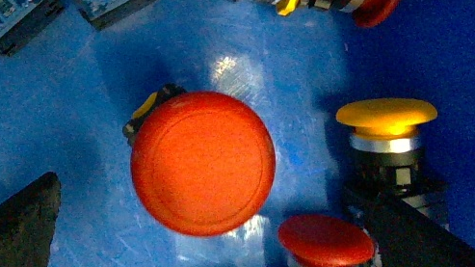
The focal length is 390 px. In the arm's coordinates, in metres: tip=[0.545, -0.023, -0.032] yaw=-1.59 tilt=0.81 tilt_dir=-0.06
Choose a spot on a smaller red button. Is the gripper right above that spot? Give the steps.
Smaller red button: at (325, 244)
Where the gripper would land: (215, 189)
Gap right in the image: about 0.052 m
Gap up in the image: about -0.016 m
Image right, in the arm's axes = (cos(yaw), sin(yaw)) = (cos(-1.59), sin(-1.59)) = (-0.019, -1.000)
Image up, in the arm's axes = (-sin(yaw), cos(yaw)) = (1.000, -0.019)
Move = gap right * image right + gap up * image up = 0.052 * (-0.019, -1.000) + (-0.016) * (1.000, -0.019) = (-0.017, -0.052) m
New position = tip + move = (0.545, -0.023) + (-0.017, -0.052) = (0.528, -0.075) m
Distance to move = sqrt((-0.017)^2 + (-0.052)^2) = 0.055 m
Lined up (within 0.02 m)? 0.055 >= 0.02, so no
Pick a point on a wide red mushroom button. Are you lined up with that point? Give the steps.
Wide red mushroom button: at (202, 162)
Where the gripper would land: (215, 189)
Gap right in the image: about -0.004 m
Gap up in the image: about 0.006 m
Image right, in the arm's axes = (cos(yaw), sin(yaw)) = (cos(-1.59), sin(-1.59)) = (-0.019, -1.000)
Image up, in the arm's axes = (-sin(yaw), cos(yaw)) = (1.000, -0.019)
Move = gap right * image right + gap up * image up = -0.004 * (-0.019, -1.000) + 0.006 * (1.000, -0.019) = (0.006, 0.004) m
New position = tip + move = (0.545, -0.023) + (0.006, 0.004) = (0.551, -0.019) m
Distance to move = sqrt(0.006^2 + 0.004^2) = 0.007 m
Lined up (within 0.02 m)? 0.007 < 0.02, so yes
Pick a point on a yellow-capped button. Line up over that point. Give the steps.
Yellow-capped button: at (385, 119)
Where the gripper would land: (215, 189)
Gap right in the image: about 0.074 m
Gap up in the image: about 0.032 m
Image right, in the arm's axes = (cos(yaw), sin(yaw)) = (cos(-1.59), sin(-1.59)) = (-0.019, -1.000)
Image up, in the arm's axes = (-sin(yaw), cos(yaw)) = (1.000, -0.019)
Move = gap right * image right + gap up * image up = 0.074 * (-0.019, -1.000) + 0.032 * (1.000, -0.019) = (0.031, -0.075) m
New position = tip + move = (0.545, -0.023) + (0.031, -0.075) = (0.576, -0.098) m
Distance to move = sqrt(0.031^2 + (-0.075)^2) = 0.081 m
Lined up before the move (within 0.02 m)? 0.081 >= 0.02, so no
